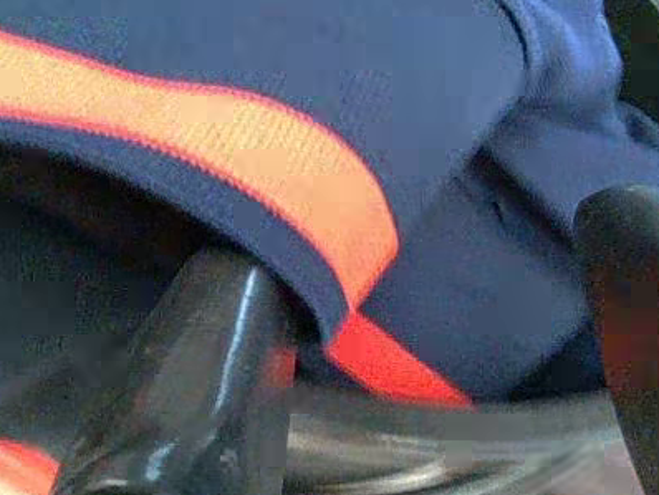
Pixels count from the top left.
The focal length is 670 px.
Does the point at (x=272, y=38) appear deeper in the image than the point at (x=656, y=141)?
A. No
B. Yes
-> A.
